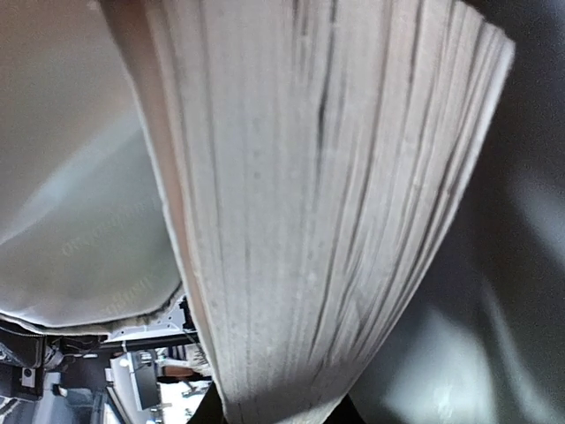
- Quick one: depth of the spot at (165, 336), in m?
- 0.926 m
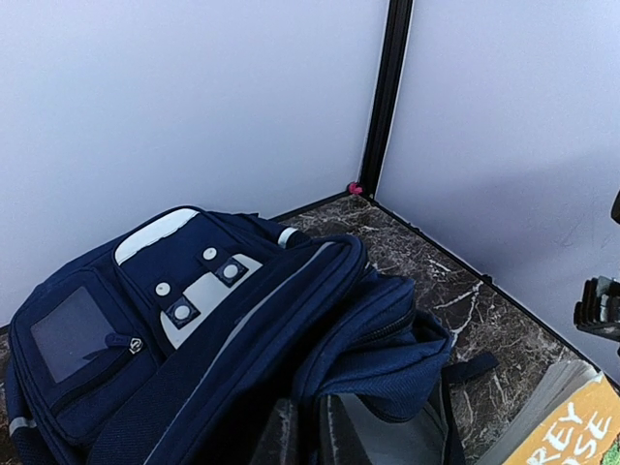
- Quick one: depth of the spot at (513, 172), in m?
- 0.447 m
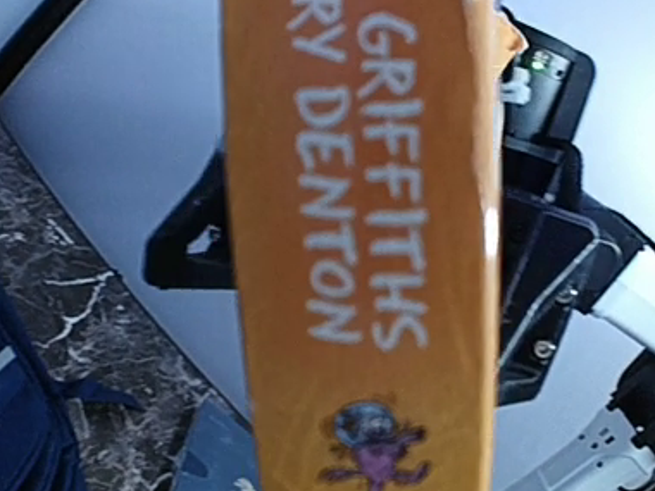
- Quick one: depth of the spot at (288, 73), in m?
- 0.045 m
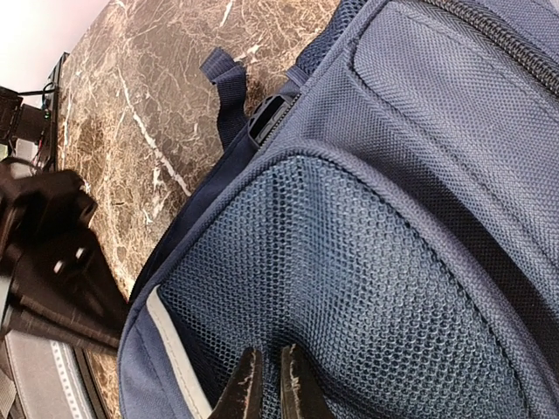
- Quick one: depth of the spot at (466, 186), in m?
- 0.078 m
